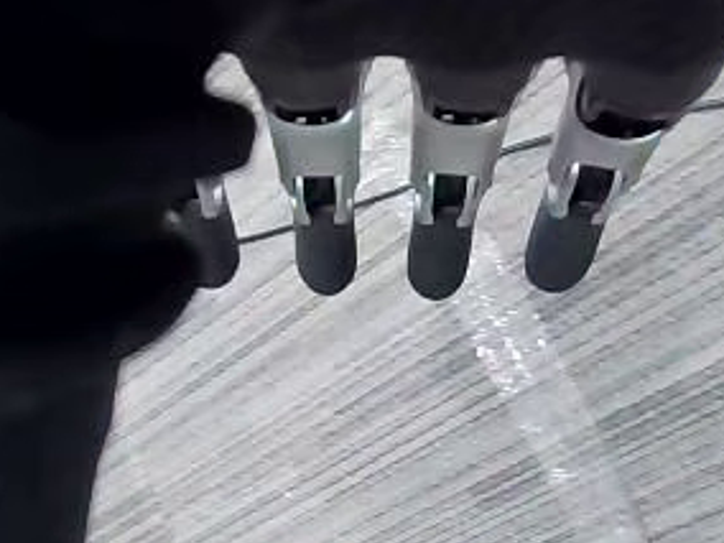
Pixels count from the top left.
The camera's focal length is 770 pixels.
Comparing how far the spot at [697, 483] and the spot at [457, 179] are from the camera, the nearer is the spot at [457, 179].
Comparing the spot at [335, 62] with the spot at [240, 442], the nearer to the camera is the spot at [335, 62].
Between the spot at [31, 455] and the spot at [472, 65], the lens is nearest to the spot at [31, 455].
As the crow flies, the spot at [409, 42] to the spot at [457, 179] is 65 millimeters.
